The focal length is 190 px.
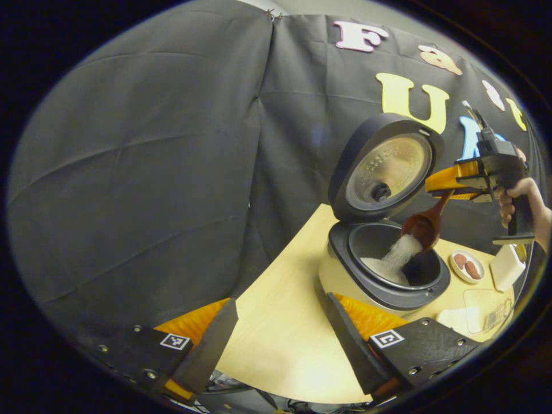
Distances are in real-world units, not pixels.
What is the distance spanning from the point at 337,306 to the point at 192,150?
643mm

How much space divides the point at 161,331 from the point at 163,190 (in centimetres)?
57.0

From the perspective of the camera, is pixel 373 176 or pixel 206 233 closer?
pixel 373 176

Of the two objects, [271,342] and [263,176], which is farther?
[263,176]

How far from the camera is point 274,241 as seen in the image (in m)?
1.038

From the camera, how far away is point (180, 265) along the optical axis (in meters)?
0.638

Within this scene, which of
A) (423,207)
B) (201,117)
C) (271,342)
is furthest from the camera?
(423,207)

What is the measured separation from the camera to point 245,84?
0.607m

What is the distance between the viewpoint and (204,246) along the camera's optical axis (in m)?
0.712

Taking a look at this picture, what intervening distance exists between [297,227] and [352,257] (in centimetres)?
66.7

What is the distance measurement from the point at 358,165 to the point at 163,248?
0.673 metres

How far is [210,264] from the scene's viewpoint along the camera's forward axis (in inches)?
29.70

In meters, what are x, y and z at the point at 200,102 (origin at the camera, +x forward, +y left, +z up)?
(0.509, 0.268, 0.419)

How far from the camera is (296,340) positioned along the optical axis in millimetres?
250

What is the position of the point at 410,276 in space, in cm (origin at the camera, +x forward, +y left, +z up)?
(32.6, -32.4, -18.8)

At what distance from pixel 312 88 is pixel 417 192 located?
643 millimetres

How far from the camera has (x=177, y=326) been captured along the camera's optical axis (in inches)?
3.09

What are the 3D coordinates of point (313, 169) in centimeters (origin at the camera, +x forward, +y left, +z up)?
(79.6, -16.5, 19.3)

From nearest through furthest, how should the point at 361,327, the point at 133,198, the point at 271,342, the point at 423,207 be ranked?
the point at 361,327
the point at 271,342
the point at 133,198
the point at 423,207

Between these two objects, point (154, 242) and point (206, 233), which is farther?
point (206, 233)

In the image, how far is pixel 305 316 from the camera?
305 millimetres

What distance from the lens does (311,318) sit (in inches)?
11.83

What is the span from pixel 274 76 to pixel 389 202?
77.9cm
